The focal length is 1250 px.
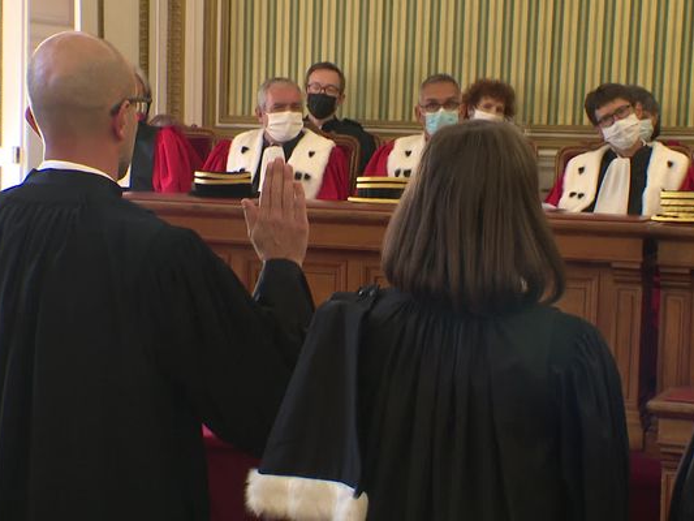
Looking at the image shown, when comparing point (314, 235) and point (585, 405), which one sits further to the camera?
point (314, 235)

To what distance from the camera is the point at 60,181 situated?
2.56m

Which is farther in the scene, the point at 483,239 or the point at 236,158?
the point at 236,158

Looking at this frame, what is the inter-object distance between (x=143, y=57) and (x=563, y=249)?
251 inches

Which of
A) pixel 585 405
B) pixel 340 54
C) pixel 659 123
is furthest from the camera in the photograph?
pixel 340 54

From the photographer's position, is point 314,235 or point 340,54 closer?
point 314,235

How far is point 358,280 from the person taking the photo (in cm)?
418

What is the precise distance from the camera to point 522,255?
2.20 meters

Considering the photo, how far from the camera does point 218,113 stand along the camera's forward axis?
384 inches

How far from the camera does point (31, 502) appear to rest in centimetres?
250

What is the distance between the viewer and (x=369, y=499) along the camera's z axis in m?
2.25

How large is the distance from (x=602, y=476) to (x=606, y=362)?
20 cm

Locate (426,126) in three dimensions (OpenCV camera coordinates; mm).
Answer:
(515, -865, 8108)

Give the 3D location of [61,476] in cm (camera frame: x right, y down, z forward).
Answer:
(-57, 43, 251)

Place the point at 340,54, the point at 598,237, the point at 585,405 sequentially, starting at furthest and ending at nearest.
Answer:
1. the point at 340,54
2. the point at 598,237
3. the point at 585,405

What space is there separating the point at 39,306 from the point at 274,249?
54 centimetres

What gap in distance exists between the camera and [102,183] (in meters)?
2.57

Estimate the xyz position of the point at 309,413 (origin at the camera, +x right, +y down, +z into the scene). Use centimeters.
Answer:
(-7, 28, 231)

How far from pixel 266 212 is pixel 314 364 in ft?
1.82

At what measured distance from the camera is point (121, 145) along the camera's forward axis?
2.59m

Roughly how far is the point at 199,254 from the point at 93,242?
22 cm

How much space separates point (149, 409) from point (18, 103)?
6988 millimetres

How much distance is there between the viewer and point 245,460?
3.64 metres
